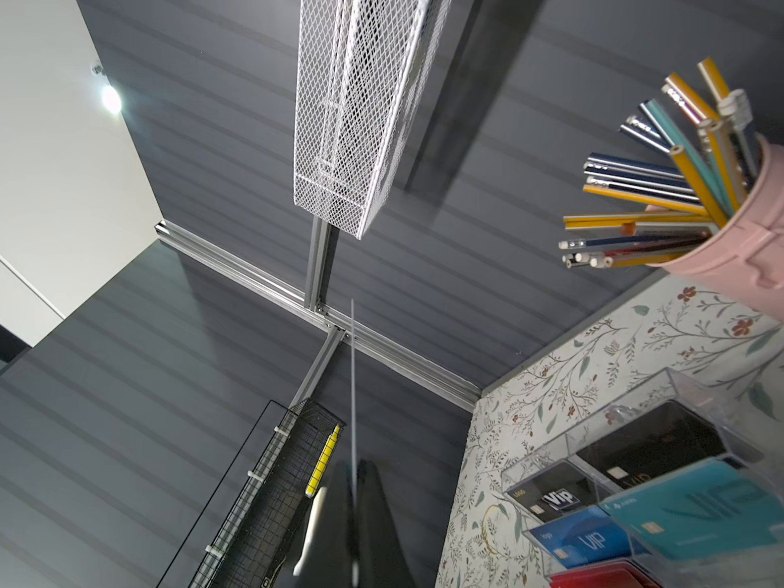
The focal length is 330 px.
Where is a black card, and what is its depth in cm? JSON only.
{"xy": [666, 439], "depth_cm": 22.1}
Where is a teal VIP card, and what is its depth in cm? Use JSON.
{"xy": [702, 513], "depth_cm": 20.6}
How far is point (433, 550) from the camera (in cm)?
66.0
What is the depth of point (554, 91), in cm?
35.8
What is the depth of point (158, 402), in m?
0.705
